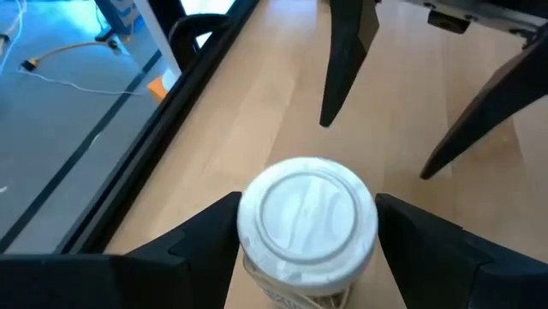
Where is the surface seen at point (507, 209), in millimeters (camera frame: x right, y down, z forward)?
(154, 35, 183)

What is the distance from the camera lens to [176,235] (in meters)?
0.07

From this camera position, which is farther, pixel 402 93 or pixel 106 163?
pixel 106 163

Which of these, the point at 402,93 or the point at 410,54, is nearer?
the point at 402,93

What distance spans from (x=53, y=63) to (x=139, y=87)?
3.238 feet

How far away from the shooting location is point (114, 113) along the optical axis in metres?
1.73

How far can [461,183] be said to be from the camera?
198mm

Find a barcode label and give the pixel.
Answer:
(288, 301)

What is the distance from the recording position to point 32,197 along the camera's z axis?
141.1 centimetres

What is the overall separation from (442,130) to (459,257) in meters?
0.20

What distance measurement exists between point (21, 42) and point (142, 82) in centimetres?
162.7

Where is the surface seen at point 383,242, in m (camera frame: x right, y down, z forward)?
(0.038, 0.030, 0.098)

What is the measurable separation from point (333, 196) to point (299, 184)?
12mm

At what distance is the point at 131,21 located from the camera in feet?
7.66

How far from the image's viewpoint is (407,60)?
0.28 metres

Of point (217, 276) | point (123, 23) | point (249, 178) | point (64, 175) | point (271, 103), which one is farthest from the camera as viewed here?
point (123, 23)

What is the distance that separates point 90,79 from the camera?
201.0cm

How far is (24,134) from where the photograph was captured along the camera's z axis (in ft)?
5.67
